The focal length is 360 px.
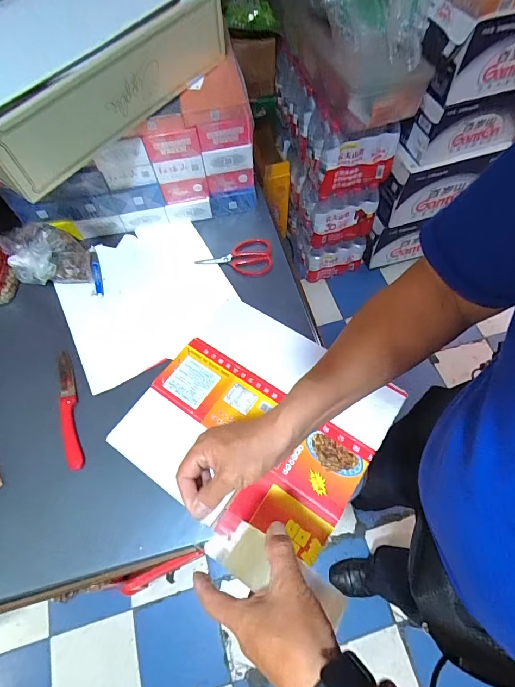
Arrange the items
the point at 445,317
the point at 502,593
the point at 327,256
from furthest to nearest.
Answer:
the point at 327,256 > the point at 445,317 > the point at 502,593

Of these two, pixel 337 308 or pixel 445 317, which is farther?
pixel 337 308

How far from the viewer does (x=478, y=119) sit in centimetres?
104.3

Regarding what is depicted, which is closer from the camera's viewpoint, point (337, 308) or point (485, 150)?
point (485, 150)

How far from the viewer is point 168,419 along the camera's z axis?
0.549 m

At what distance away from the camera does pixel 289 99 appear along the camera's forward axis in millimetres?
1286

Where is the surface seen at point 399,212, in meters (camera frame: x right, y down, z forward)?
(0.498, -0.460, 1.269)

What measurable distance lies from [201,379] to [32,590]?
13.75 inches

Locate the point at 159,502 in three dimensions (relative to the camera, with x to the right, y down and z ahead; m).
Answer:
(-0.137, 0.221, 0.504)

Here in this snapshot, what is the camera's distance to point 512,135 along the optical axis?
3.650 ft

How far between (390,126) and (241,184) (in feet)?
2.034

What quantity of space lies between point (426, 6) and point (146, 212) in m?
0.901

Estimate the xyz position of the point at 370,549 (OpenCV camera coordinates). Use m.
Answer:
(0.352, 0.640, 1.124)

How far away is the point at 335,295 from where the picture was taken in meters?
1.589

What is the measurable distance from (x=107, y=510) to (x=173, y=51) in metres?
0.742

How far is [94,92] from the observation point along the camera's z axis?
491 mm

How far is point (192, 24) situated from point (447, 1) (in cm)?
79.8

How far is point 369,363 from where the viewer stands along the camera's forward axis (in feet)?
1.138

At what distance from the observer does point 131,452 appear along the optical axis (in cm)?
52.7

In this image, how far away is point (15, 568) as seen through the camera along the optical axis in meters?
0.472

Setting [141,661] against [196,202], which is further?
[141,661]

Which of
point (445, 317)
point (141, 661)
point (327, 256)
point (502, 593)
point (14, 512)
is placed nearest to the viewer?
point (502, 593)

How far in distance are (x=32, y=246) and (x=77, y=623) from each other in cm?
109.6
